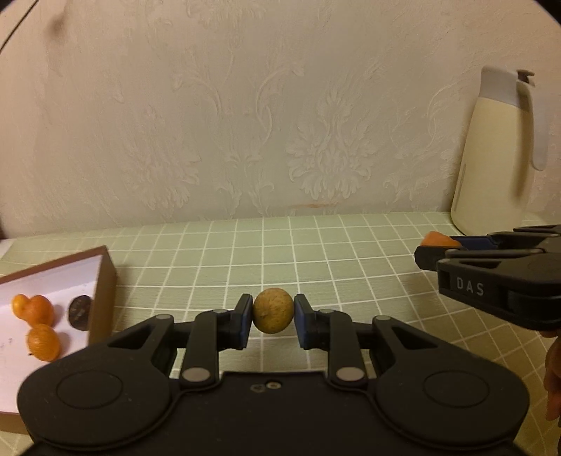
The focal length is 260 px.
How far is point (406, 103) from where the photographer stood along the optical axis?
325 mm

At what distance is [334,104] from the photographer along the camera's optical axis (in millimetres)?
330

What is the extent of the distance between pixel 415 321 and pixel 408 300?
2.9 centimetres

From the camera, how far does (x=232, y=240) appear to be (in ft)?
1.129

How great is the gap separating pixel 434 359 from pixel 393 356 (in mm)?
13

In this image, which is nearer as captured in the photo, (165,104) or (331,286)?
(331,286)

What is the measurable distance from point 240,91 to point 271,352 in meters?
0.321

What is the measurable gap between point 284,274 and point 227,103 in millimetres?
243

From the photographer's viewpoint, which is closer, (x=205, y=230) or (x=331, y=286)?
(x=331, y=286)

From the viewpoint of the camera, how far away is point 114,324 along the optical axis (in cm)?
22.2

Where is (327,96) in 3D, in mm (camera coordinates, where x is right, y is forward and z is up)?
(72, 324, 199)

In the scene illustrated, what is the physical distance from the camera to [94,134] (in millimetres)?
324

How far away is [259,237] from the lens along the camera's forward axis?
349mm

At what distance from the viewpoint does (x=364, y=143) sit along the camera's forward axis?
0.362 m

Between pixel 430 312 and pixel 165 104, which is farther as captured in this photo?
pixel 165 104

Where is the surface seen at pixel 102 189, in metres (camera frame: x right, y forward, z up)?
(-0.301, 0.377, 0.083)

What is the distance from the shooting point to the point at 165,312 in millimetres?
241
